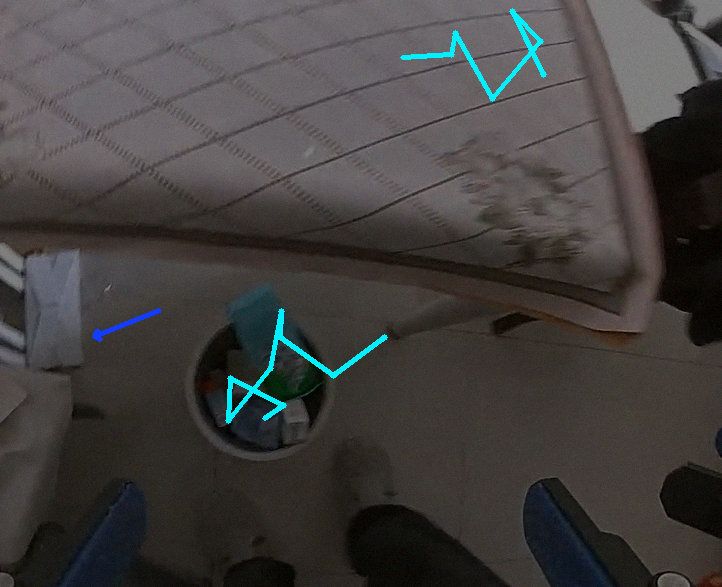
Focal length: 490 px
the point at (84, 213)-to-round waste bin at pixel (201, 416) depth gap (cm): 39
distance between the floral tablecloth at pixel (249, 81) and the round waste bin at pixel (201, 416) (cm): 53
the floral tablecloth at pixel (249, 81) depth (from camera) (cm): 38
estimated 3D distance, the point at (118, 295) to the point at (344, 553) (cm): 76
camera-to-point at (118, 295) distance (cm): 98
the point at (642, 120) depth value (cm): 172
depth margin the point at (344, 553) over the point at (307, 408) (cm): 16
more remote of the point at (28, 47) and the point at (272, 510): point at (272, 510)
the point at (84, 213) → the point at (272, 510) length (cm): 81
